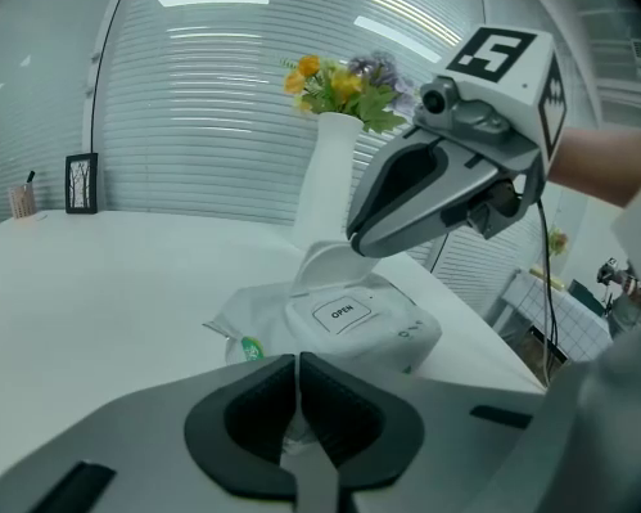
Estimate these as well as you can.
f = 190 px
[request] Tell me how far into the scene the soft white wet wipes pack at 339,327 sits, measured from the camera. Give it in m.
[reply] It's roughly 0.123 meters from the lens.
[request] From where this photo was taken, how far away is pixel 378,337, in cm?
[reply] It's roughly 12.6 centimeters from the lens.
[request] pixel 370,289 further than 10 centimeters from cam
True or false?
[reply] True.
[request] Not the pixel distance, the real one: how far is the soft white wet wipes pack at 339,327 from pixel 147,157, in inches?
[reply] It comes to 22.3 inches.
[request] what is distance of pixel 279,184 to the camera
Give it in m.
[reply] I'd estimate 0.460 meters.
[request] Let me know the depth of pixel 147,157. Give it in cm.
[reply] Estimated at 33.7 centimeters.
